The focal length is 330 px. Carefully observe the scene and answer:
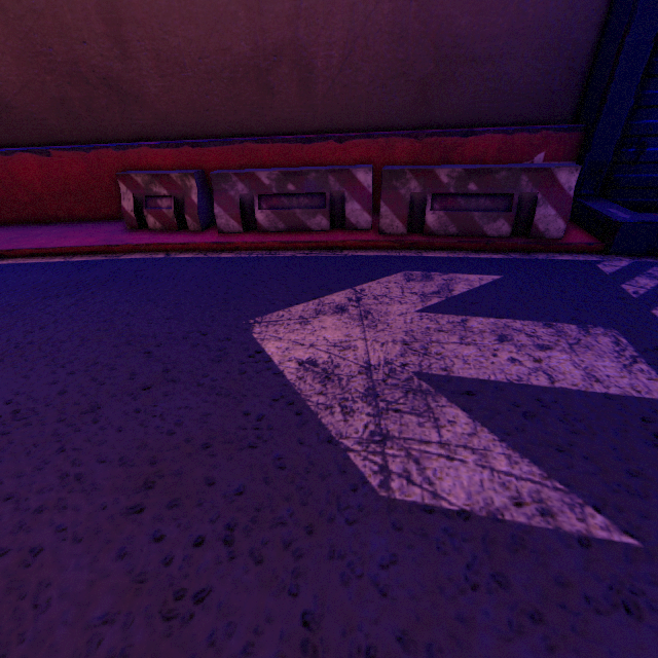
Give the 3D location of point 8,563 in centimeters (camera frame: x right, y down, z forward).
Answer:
(-145, 106, 149)

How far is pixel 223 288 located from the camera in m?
3.89

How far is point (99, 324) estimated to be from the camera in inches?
129

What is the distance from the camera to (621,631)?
1.22 metres

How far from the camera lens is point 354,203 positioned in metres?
5.03

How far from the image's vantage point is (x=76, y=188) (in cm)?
614

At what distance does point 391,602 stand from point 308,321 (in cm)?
225

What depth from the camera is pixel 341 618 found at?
1.28 meters

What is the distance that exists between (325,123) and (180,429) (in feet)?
19.2

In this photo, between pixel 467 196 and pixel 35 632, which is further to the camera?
pixel 467 196

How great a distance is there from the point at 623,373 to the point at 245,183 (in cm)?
504

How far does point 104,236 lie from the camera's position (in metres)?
5.45

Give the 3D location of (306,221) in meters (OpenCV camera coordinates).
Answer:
(-0.35, -1.69, 5.17)

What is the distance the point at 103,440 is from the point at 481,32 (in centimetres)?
707

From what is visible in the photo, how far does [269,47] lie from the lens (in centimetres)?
542

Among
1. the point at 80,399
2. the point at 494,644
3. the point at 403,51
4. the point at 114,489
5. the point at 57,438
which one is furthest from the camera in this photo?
the point at 403,51

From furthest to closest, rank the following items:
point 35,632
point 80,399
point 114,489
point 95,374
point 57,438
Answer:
point 95,374, point 80,399, point 57,438, point 114,489, point 35,632

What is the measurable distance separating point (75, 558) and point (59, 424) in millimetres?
1031

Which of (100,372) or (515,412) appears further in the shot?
(100,372)

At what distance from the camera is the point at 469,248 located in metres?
4.60

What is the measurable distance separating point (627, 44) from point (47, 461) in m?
7.49

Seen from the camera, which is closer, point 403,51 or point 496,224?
point 496,224

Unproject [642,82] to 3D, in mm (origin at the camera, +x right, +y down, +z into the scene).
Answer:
(4211, -3312, 4426)
